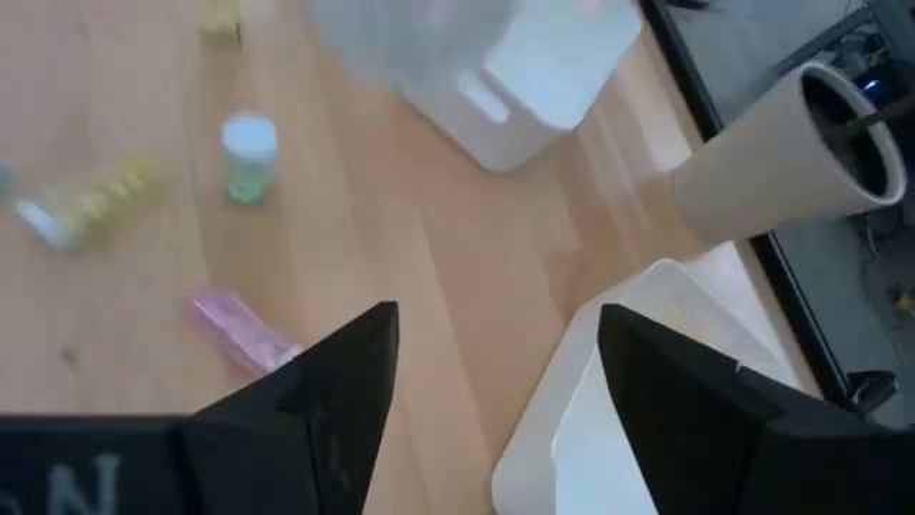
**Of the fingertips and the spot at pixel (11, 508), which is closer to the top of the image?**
The fingertips are closer to the top edge than the spot at pixel (11, 508).

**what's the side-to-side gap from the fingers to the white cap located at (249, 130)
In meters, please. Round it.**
Just about 0.12 m to the left.

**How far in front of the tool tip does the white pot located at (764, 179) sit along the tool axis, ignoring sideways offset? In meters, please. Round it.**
Estimated 0.29 m.

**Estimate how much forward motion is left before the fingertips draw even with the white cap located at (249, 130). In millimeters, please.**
153 mm or so.

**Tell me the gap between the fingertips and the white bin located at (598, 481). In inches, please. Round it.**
My estimate: 11 in.

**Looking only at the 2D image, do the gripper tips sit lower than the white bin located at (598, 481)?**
No.

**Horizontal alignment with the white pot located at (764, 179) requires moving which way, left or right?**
right

